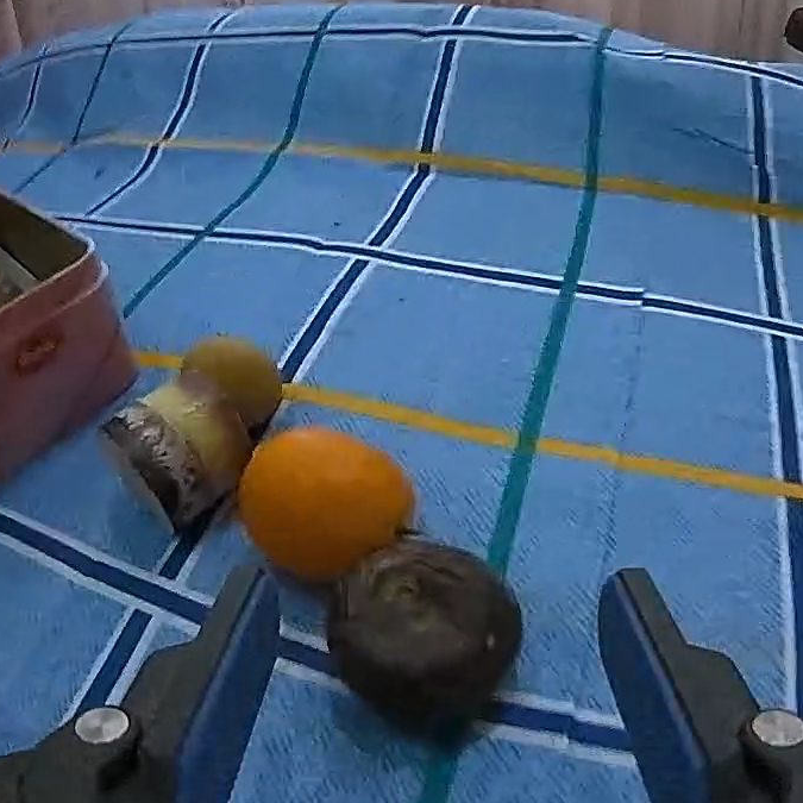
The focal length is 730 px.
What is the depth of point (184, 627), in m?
0.156
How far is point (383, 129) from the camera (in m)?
0.339
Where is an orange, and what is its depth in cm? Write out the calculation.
Location: (322, 501)
Edges: (254, 540), (385, 454)
Apparent size = √((385 − 254)² + (540 − 454)²) = 157 px
True size ≈ 3.6 cm
Distance = focal length × true size ÷ apparent size = 730 × 3.6 ÷ 157 = 16.7 cm
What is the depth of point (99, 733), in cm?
7.2
